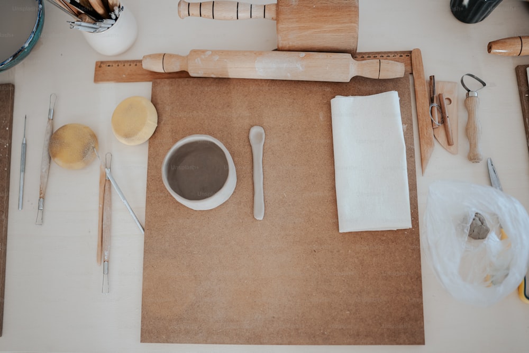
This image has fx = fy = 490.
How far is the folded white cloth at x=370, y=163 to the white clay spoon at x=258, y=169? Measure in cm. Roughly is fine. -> 16
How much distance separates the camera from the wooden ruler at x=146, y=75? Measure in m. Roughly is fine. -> 0.75
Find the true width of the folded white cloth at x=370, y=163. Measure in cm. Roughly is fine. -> 10
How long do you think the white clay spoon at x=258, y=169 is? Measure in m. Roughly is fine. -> 0.13
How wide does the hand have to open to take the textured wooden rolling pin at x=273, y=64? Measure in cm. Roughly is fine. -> 4
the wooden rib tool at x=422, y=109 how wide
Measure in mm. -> 17
